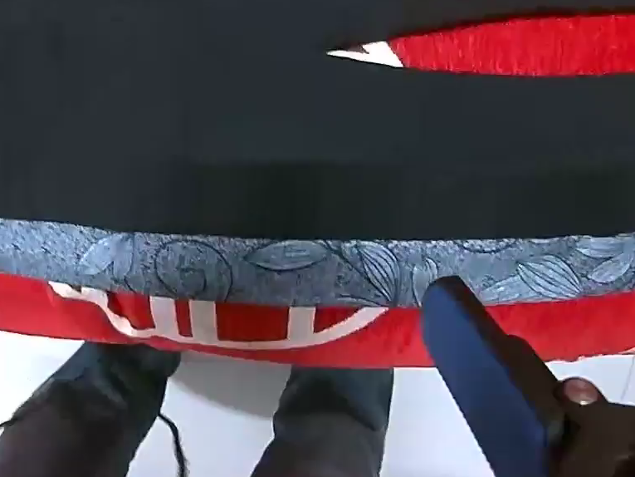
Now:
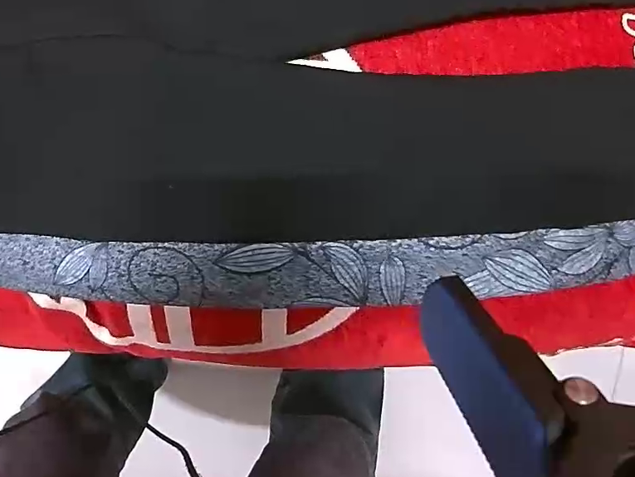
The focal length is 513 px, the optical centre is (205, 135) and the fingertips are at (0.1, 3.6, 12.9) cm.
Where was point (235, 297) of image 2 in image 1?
[263, 294]
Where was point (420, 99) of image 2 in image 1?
[456, 95]
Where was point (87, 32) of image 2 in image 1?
[116, 14]
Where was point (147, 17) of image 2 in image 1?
out of view
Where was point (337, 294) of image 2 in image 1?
[367, 294]
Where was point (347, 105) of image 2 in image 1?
[382, 98]
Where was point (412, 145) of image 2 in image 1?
[450, 143]
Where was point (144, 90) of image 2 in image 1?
[174, 75]
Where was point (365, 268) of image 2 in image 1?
[398, 269]
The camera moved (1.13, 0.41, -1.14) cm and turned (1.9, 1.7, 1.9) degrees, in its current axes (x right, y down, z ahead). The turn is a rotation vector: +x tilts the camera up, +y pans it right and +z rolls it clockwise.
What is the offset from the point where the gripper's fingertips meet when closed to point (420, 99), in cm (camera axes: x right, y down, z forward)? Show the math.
Match in image 1: (456, 95)
Lens distortion: too large to triangulate
Depth ≈ 29.4 cm
Right of the camera ≈ 13.1 cm
Down from the camera ≈ -2.2 cm
From the fingertips = (right, down, depth) - fingertips = (13.1, -2.2, 29.4) - (0.1, 3.6, 12.9) = (13.0, -5.8, 16.5) cm
Between the fingers? no
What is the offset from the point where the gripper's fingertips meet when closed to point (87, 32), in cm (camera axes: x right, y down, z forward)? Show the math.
Match in image 1: (116, 14)
Lens distortion: too large to triangulate
Depth ≈ 34.5 cm
Right of the camera ≈ -8.2 cm
Down from the camera ≈ -7.1 cm
From the fingertips = (right, down, depth) - fingertips = (-8.2, -7.1, 34.5) - (0.1, 3.6, 12.9) = (-8.3, -10.7, 21.6) cm
Between the fingers? no
